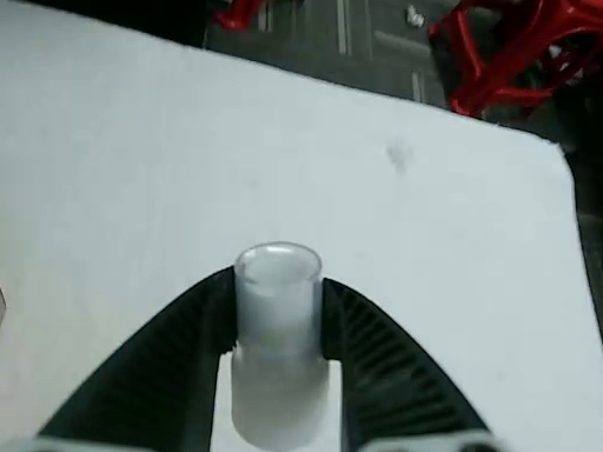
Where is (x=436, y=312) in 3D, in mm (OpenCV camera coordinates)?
(106, 68, 418)

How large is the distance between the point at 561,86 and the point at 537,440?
1.469 meters

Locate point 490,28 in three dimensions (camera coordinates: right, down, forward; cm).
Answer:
(57.8, -60.4, 161.6)

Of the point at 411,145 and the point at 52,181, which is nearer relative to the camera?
the point at 52,181

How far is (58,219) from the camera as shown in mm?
346

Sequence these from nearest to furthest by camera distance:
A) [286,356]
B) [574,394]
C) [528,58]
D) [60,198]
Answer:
[286,356] < [60,198] < [574,394] < [528,58]

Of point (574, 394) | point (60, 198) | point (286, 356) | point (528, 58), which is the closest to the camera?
point (286, 356)

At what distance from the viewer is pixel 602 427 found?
0.430m

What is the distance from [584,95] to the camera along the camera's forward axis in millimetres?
1727

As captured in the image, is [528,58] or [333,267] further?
[528,58]

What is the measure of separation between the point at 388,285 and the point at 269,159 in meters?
0.136

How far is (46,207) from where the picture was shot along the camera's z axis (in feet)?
1.137

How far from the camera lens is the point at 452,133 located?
0.492 meters

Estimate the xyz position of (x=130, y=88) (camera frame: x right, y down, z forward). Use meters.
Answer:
(-0.126, -0.101, 0.395)

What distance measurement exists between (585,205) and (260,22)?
43.44 inches

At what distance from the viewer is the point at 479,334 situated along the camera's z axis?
42.3 cm

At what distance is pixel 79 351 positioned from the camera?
0.319m

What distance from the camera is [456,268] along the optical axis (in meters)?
0.440

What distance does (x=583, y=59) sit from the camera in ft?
4.954

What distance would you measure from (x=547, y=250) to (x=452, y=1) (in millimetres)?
1407

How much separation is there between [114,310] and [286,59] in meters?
1.134

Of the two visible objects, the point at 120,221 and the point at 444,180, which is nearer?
the point at 120,221

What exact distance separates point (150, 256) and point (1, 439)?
13.2 centimetres
